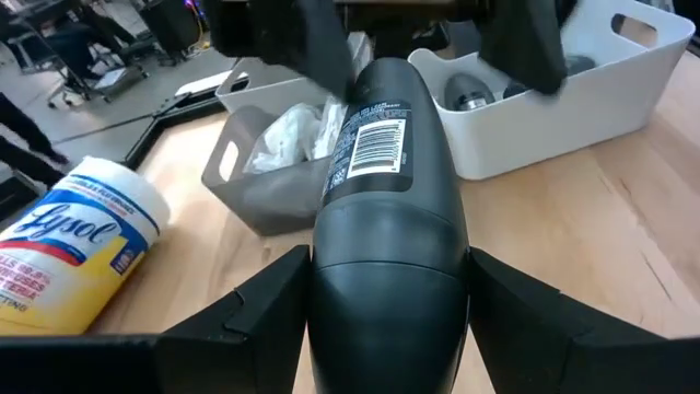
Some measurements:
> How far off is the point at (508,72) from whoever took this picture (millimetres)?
157 mm.
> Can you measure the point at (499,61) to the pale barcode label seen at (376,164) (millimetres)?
105 mm.
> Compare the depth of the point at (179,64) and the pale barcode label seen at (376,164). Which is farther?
The point at (179,64).
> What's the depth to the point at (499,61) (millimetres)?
164 mm.
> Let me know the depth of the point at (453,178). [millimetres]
104 mm.
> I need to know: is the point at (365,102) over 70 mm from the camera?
Yes.
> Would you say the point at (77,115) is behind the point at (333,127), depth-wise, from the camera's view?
Yes.
